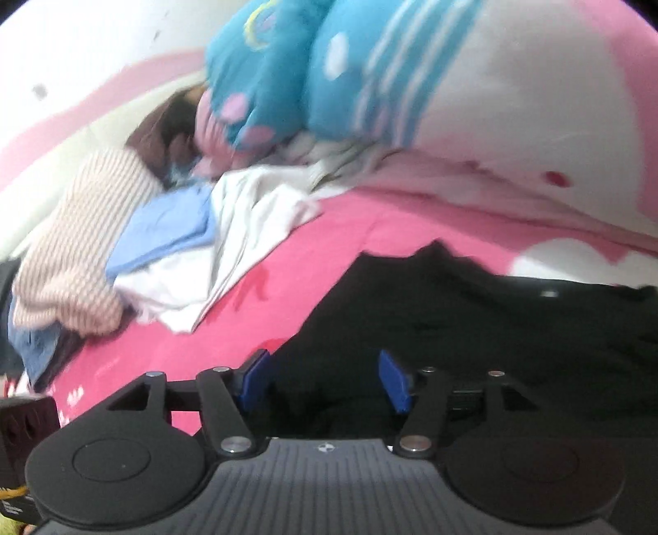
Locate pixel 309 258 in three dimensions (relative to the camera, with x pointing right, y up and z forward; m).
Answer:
(-0.019, 0.025, 0.327)

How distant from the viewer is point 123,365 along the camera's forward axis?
0.301m

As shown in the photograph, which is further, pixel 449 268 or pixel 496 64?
pixel 449 268

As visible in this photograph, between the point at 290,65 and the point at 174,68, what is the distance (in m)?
1.043

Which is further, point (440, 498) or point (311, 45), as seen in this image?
point (311, 45)

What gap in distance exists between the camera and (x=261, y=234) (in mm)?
377

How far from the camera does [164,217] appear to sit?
0.363 metres

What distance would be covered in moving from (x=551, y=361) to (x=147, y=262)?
411 mm

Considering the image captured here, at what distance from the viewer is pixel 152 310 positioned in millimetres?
353

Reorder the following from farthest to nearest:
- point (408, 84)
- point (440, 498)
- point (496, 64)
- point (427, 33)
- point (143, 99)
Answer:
point (143, 99) → point (408, 84) → point (427, 33) → point (496, 64) → point (440, 498)

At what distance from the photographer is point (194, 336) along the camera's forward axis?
0.992ft

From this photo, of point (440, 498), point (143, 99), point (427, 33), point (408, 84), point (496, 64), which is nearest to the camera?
point (440, 498)

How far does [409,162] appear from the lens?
0.326 m

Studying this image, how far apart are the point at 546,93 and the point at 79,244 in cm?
52.6

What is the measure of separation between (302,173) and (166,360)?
11.29 inches

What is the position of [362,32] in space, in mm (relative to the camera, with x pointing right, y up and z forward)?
(32, 226, 211)

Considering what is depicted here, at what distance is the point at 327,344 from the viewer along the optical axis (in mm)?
216

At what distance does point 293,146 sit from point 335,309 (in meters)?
0.362

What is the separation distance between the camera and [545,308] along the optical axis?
0.539 feet

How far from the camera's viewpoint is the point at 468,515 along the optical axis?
0.122ft

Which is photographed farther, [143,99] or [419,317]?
[143,99]

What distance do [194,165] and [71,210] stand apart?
50.1 centimetres

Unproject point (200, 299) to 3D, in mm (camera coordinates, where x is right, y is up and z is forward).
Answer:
(-144, -20, 331)
